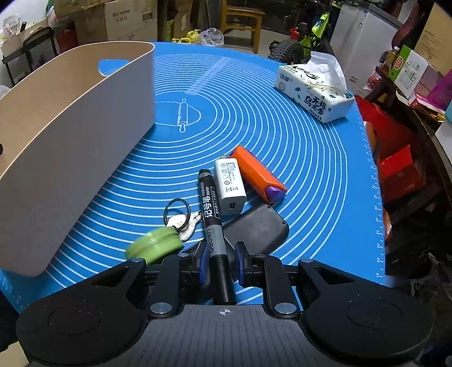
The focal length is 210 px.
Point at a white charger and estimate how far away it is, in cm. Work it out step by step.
Pixel: (231, 194)
Opposite edges: (216, 187), (242, 182)
Size in the image = sqrt((242 - 216)**2 + (187 - 182)**2) = 26 px
Real size ~ 2.5 cm
Depth = focal length * real size / size in the image = 210 * 2.5 / 26 = 20.2 cm
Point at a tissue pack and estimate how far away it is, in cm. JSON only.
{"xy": [303, 85], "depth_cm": 31.1}
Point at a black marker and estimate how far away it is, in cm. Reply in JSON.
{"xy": [217, 253], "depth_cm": 14.6}
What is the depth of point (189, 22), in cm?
121.3
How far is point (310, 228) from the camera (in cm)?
21.4
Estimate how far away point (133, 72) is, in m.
0.167
